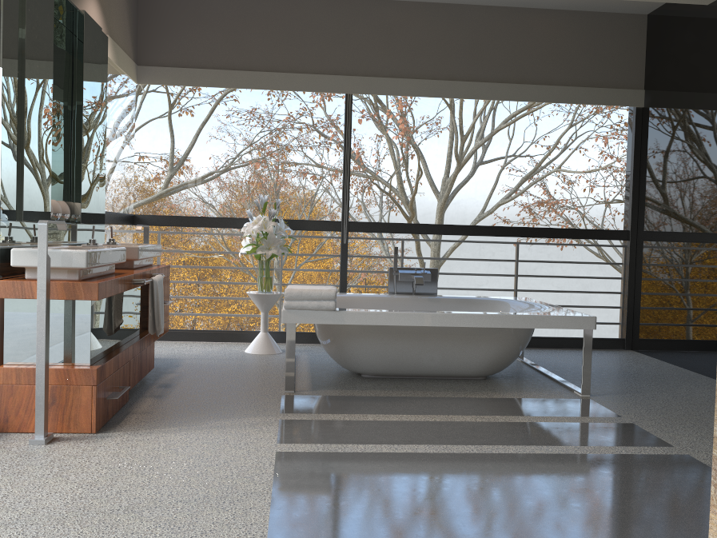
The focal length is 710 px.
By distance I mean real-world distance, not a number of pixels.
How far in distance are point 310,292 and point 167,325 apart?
1382 millimetres

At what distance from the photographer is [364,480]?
9.22 feet

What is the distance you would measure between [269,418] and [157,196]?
50.9ft

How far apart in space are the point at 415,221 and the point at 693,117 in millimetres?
13685

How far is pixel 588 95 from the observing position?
627 centimetres

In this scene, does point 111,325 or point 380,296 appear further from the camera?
point 380,296

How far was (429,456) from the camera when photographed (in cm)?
314

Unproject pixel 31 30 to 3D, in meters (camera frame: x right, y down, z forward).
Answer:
(-1.64, -1.20, 3.53)

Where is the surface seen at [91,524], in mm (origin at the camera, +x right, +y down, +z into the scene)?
(-867, 830, 2304)

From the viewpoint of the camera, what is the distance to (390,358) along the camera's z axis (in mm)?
4654

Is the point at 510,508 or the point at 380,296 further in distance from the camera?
the point at 380,296

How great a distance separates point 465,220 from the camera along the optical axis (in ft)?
26.1

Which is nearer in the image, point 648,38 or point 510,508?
point 510,508

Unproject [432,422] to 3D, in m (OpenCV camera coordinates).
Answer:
(0.38, 0.80, 3.72)

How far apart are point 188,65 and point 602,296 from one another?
5.31 m

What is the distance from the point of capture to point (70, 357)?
334 centimetres

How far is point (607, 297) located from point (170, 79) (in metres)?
5.47

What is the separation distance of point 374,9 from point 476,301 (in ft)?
8.77

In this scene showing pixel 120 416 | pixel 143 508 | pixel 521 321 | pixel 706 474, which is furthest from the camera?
pixel 521 321

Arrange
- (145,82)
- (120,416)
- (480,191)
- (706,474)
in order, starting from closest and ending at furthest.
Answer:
(706,474) < (120,416) < (145,82) < (480,191)

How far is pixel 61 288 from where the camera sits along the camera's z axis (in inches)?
128

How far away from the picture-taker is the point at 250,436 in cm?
336

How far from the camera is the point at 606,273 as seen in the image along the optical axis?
829 centimetres
